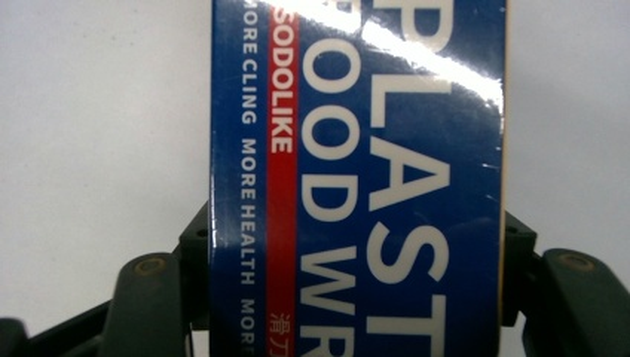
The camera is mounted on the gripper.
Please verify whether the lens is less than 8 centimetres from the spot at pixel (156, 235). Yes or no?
no
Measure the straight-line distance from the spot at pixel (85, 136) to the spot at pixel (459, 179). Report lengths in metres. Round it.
0.12 metres
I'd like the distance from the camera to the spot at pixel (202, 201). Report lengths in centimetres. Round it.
11 centimetres
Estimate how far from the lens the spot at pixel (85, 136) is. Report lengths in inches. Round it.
4 inches
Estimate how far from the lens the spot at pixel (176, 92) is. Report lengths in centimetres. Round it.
11 centimetres
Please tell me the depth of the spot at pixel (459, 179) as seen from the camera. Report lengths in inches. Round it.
2 inches
